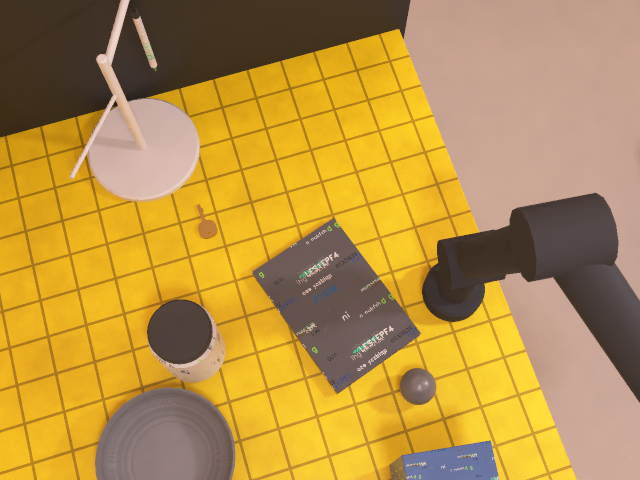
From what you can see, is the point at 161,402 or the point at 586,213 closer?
the point at 586,213

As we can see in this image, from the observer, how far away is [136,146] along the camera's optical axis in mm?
1170

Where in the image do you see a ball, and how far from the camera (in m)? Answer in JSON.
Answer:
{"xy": [417, 386], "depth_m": 1.033}

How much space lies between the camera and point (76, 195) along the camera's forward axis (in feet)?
3.811

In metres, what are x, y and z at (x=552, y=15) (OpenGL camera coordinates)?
(0.634, 0.612, -2.288)

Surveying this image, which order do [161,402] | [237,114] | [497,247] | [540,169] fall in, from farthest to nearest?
1. [540,169]
2. [237,114]
3. [161,402]
4. [497,247]

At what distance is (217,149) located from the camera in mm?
1184

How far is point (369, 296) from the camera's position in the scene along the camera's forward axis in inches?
43.42

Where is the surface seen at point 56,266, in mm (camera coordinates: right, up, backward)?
(-355, -36, -1129)

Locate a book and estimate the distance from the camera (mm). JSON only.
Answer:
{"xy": [336, 305], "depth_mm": 1099}

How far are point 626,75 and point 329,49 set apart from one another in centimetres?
128.6

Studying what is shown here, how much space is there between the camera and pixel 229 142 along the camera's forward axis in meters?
1.188

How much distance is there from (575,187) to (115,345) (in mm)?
1406

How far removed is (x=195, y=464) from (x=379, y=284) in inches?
12.90

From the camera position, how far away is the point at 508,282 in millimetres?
2048

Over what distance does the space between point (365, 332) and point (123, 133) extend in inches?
17.26

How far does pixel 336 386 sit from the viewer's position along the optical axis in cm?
106.5

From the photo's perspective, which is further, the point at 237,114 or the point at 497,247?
the point at 237,114

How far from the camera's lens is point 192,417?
3.464 ft
